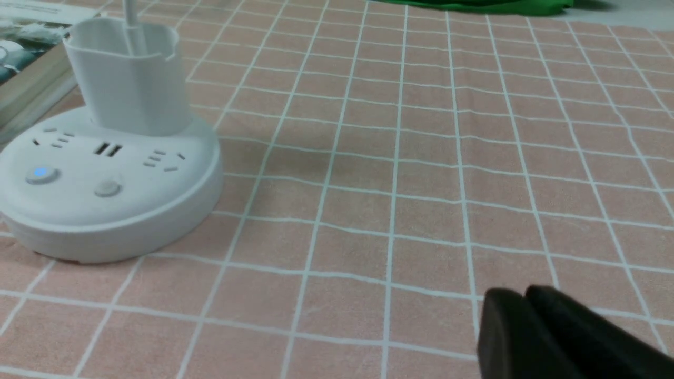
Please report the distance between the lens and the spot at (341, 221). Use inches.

Its depth is about 12.3 inches.

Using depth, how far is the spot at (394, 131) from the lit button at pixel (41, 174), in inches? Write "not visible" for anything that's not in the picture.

Approximately 9.8 inches.

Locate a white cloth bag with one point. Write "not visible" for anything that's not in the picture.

not visible

